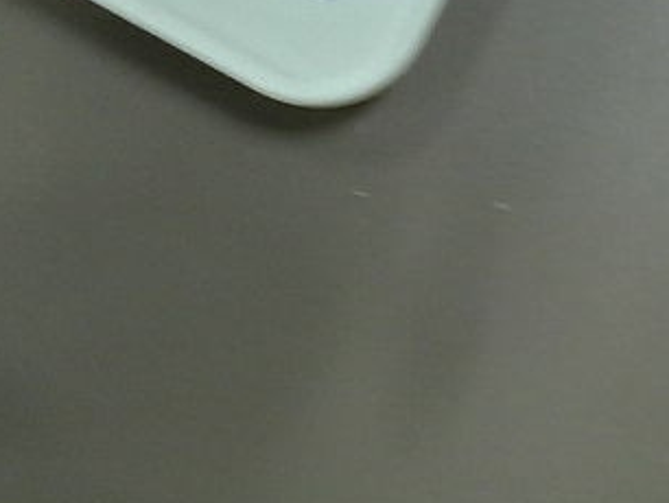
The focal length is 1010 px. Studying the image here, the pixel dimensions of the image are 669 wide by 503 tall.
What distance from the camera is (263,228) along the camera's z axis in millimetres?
302

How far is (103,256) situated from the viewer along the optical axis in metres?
0.303

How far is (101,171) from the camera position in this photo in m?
0.306

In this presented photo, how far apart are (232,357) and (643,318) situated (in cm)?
12.2

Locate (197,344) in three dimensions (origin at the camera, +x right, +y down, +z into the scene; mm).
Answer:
(-39, 27, 299)

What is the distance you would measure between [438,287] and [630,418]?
0.229ft

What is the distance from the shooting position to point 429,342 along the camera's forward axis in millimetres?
296

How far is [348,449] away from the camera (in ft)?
0.962

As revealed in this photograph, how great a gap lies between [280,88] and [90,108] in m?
0.056

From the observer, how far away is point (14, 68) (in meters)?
0.310

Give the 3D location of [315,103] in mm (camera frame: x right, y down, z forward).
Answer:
(-5, -42, 296)

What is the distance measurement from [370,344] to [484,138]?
0.070m

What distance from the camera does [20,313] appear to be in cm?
30.1

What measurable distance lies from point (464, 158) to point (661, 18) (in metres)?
0.076

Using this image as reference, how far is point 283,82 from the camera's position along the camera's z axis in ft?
0.991

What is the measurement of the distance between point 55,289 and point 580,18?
0.174 meters

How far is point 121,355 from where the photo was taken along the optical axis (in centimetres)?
29.9

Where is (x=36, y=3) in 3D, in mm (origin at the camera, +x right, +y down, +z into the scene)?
(-85, -71, 312)
